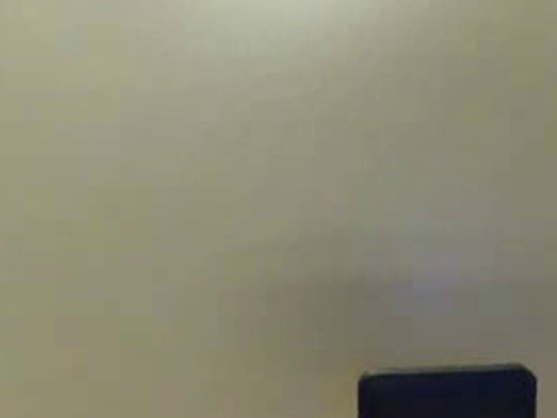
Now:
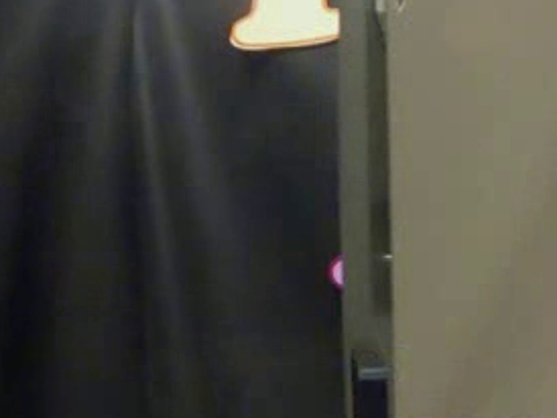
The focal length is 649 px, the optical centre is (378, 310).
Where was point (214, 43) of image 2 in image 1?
hidden
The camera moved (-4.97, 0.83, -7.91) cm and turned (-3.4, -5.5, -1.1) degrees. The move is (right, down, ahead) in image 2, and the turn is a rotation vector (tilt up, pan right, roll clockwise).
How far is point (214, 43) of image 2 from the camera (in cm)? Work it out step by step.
Same point in image 1: hidden, so can't triangulate
Depth by eye ≈ 75.1 cm
